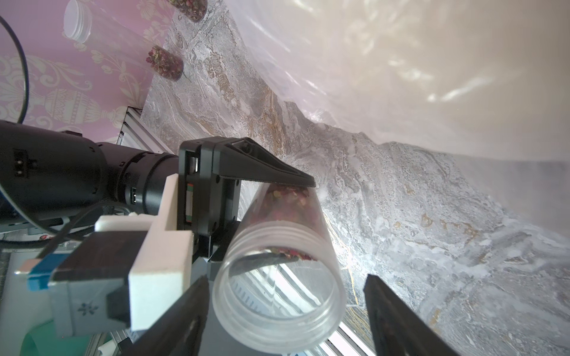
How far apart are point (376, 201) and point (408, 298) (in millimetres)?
128

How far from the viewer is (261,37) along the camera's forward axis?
90 mm

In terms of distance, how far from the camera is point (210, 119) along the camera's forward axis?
429 mm

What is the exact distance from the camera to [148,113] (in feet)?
1.728

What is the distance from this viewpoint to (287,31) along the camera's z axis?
73mm

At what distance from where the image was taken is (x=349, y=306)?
0.305 meters

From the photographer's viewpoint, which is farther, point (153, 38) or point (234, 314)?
point (153, 38)

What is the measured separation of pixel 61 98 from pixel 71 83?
0.040 meters

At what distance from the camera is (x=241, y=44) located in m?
0.390

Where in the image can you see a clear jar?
[278,238]

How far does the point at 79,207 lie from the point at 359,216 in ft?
0.993

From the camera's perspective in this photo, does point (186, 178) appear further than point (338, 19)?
Yes

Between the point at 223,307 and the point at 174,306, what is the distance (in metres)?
0.037

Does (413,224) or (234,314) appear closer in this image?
(234,314)

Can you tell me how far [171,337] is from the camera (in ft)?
0.213

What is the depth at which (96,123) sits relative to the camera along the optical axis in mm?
536

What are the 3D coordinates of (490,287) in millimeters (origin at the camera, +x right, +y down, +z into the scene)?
(241, 124, 234)

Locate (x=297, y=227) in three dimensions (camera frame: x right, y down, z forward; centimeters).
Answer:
(0.6, 2.6, 10.6)
